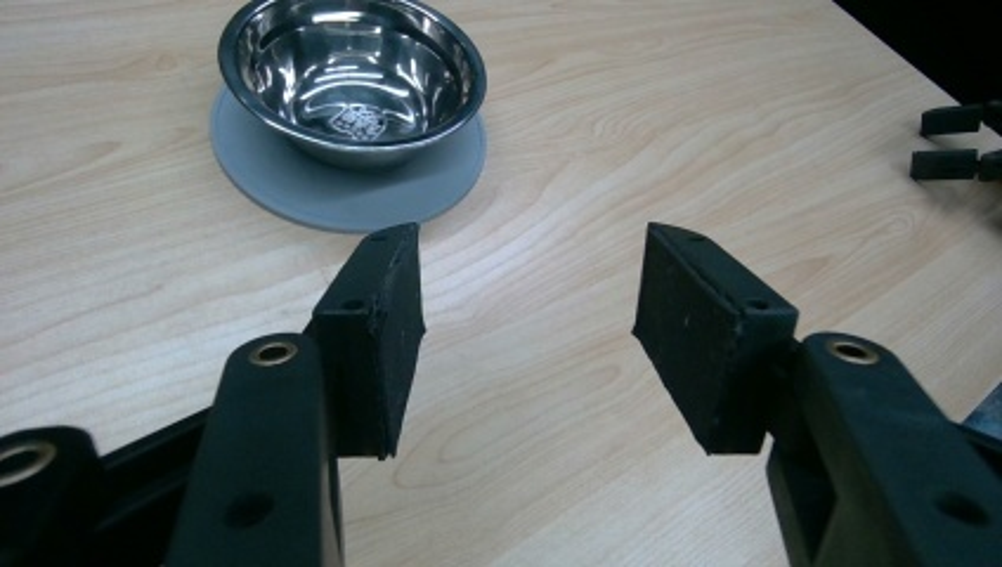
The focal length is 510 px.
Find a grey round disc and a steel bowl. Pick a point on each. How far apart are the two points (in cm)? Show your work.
Grey round disc: pixel (329, 197), depth ≈ 28.0 cm
Steel bowl: pixel (355, 74), depth ≈ 31.7 cm
Offset across the image ≈ 8.3 cm
Depth offset = 31.7 - 28.0 = 3.7 cm
Total distance = sqrt(offset across the image^2 + depth offset^2) = sqrt(8.3^2 + 3.7^2) = 9.1 cm
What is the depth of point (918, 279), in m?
0.365
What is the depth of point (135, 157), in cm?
26.9
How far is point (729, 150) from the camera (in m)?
0.390
